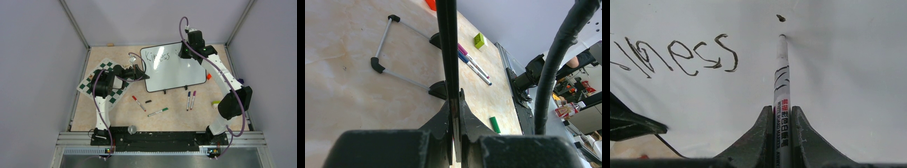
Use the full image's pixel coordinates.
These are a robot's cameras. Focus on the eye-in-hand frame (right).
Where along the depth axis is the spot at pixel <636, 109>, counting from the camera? Approximately 32.3 cm.
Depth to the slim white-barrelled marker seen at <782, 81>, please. About 15.3 cm from the camera.
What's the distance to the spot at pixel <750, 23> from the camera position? It's roughly 18.4 cm from the lens.
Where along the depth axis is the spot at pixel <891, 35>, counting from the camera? About 16.1 cm from the camera.
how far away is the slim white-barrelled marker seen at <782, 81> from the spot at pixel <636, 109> Approximately 23.9 cm.
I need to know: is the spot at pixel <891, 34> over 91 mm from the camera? Yes
